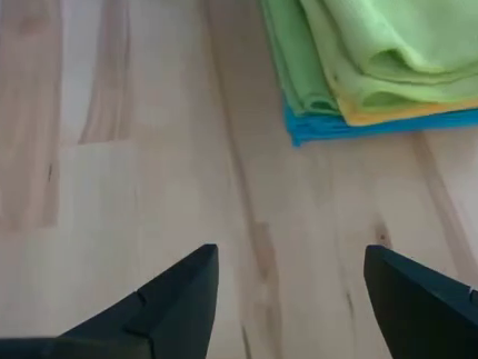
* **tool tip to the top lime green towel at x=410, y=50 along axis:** 10.7 centimetres
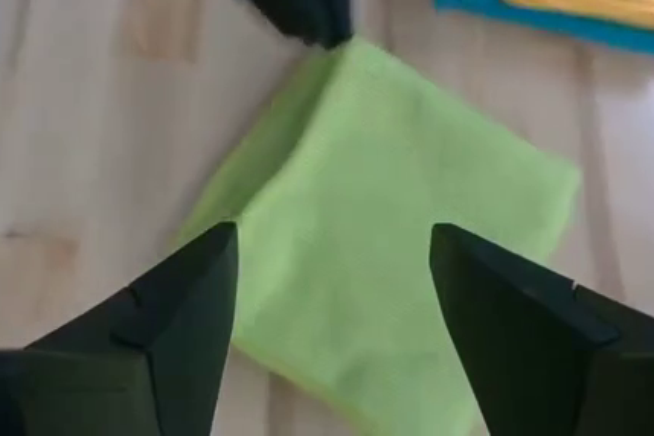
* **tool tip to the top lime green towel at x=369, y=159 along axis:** 14.0 centimetres
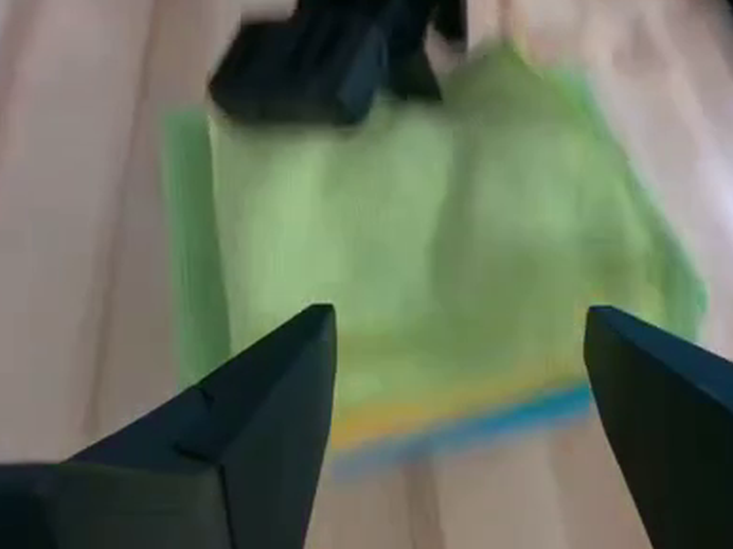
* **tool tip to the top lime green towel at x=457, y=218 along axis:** 11.6 centimetres
